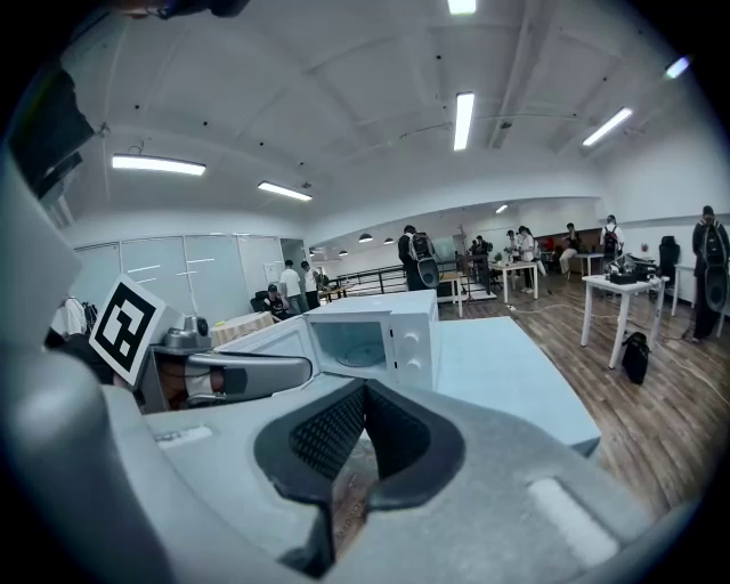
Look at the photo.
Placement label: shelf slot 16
Let me know the depth of point column 219, row 260.
Answer:
2.53 m.
Roughly how far is point column 429, row 152 from the microwave at column 365, row 335 in the actual scene?
Answer:
4.23 m.
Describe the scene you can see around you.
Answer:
You are in a large, bright room with white walls, long ceiling lights and frosted glass panels on the left. An open microwave sits in front of your gripper beside a pale tabletop. Further back, several people stand or sit around white tables, some of them wearing backpack-like gear.
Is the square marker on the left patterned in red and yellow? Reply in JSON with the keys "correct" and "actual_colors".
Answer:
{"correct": false, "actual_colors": ["black", "white"]}
At what distance from the camera does the microwave at column 365, row 335 appear?
Answer:
0.78 m.
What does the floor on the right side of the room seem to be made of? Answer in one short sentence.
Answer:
It seems to be made of wood or wood-look planks.
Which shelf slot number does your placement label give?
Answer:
Shelf slot 16
